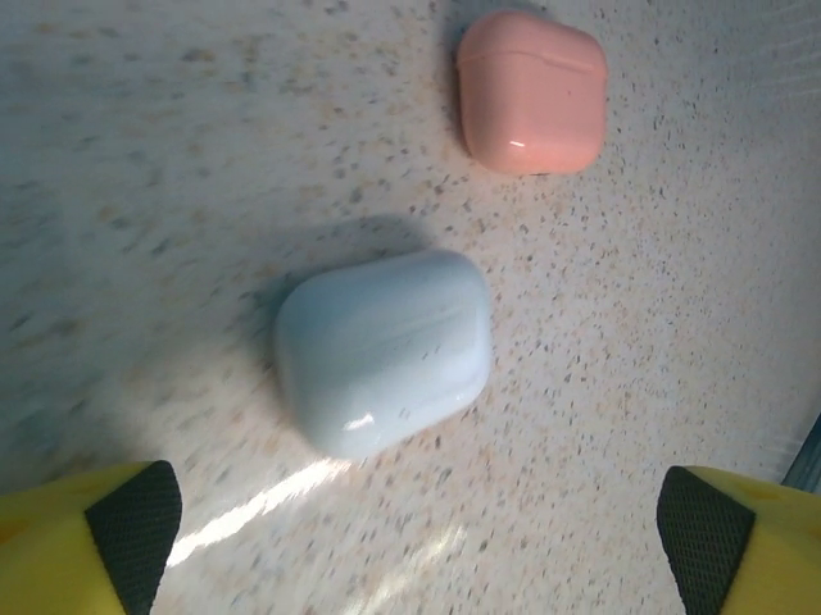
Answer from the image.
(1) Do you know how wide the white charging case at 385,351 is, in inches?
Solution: Roughly 2.2 in.
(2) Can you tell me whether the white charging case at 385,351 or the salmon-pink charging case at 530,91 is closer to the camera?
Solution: The white charging case.
